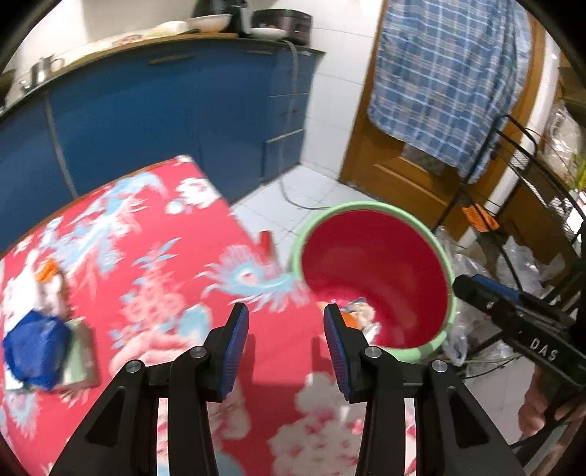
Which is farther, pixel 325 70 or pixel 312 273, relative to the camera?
pixel 325 70

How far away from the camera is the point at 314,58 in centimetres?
88.2

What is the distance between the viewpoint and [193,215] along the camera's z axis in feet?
0.812

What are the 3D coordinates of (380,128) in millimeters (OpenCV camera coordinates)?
(460, -612, 949)

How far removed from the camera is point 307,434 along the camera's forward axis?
12.1 centimetres

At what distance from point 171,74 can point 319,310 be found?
0.700m

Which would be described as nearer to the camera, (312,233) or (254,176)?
(312,233)

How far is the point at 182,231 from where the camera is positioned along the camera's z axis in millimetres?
228

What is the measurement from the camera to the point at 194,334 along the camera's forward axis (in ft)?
0.527

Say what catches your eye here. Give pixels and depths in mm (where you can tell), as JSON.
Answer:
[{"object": "checked towel", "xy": [451, 84]}, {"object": "printed cloth", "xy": [147, 278], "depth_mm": 186}]

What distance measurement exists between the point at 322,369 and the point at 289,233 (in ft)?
2.891

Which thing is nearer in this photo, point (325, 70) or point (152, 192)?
point (152, 192)

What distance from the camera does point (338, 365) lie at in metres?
0.082

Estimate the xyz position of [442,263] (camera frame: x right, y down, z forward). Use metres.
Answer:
(0.235, 0.020, 0.288)

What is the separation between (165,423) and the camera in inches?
4.30

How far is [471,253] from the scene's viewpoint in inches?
21.44

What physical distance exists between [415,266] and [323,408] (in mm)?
301

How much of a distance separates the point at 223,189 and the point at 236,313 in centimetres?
93.1
